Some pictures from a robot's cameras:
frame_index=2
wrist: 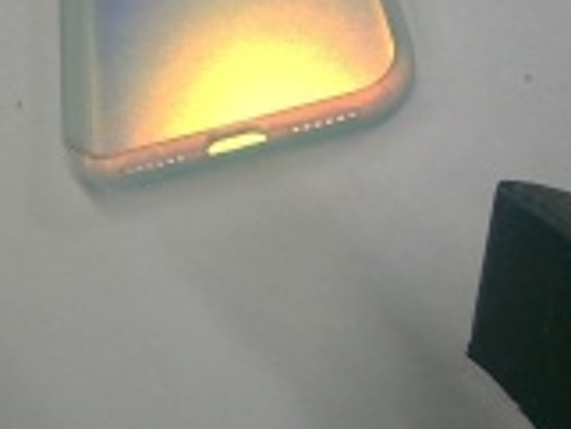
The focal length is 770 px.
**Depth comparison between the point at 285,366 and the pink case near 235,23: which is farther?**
the pink case near 235,23

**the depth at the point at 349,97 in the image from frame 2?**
0.162m

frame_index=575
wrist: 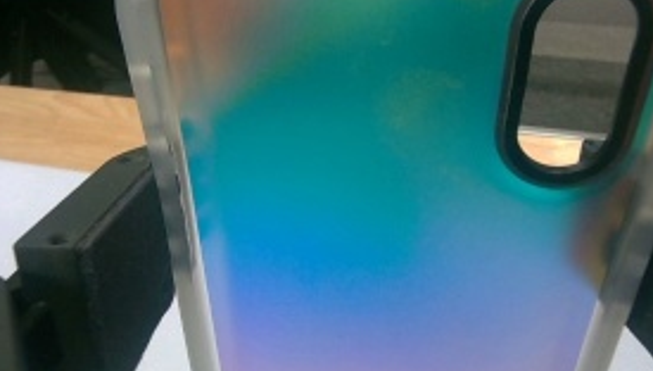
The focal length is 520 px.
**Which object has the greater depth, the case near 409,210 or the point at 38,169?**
the point at 38,169

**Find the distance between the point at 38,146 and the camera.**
0.448m

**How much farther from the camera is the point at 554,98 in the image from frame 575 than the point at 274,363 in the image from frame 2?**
1.176m

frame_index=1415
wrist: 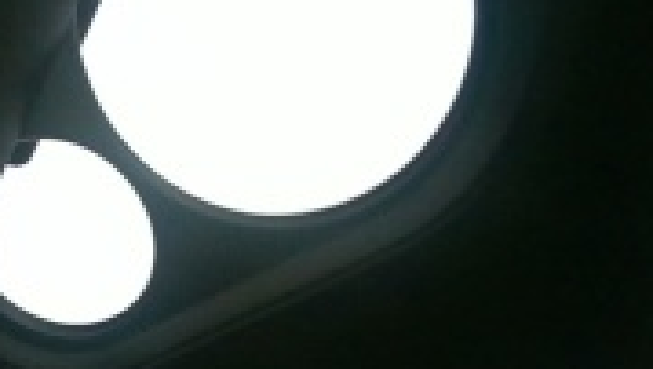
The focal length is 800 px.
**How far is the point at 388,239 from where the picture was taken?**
0.072m

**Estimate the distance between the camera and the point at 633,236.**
0.072m

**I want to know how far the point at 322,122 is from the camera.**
0.301m

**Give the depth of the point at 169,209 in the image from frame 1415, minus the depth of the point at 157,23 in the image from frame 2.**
-0.112m

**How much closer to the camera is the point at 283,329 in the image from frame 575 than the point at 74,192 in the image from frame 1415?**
0.189m

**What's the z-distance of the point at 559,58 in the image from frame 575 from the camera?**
1.408m

